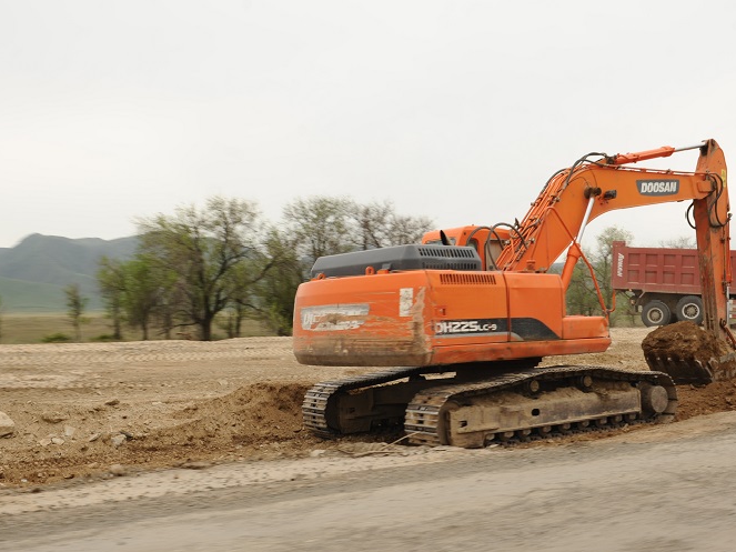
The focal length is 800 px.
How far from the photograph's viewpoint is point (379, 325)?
776 cm

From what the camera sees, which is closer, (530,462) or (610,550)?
(610,550)

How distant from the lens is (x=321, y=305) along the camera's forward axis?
8433mm

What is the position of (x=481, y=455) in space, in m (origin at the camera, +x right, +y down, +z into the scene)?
(1.05, 1.67, 7.35)

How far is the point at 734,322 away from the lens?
1008 inches

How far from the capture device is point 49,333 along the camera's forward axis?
23.6 metres

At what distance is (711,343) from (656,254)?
14.9 meters

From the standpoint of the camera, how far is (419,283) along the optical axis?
7524mm

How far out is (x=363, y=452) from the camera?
25.4ft

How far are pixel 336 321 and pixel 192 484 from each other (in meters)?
2.38

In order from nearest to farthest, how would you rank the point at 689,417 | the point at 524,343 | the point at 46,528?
1. the point at 46,528
2. the point at 524,343
3. the point at 689,417

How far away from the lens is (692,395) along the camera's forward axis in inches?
434

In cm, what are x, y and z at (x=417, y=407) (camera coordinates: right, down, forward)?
(51, 133, 809)

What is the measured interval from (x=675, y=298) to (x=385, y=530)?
22448mm

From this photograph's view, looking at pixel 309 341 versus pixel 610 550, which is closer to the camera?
pixel 610 550

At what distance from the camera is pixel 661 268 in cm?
2508

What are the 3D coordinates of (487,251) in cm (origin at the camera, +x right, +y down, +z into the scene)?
(138, -28, 908)

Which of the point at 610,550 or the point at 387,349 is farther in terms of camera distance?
the point at 387,349

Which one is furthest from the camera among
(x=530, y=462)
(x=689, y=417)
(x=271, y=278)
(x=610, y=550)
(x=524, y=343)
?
(x=271, y=278)

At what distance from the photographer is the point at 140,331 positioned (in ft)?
82.3

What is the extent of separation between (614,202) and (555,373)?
268cm

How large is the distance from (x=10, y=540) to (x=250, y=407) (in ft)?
18.6

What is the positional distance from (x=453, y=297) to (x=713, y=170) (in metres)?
5.55
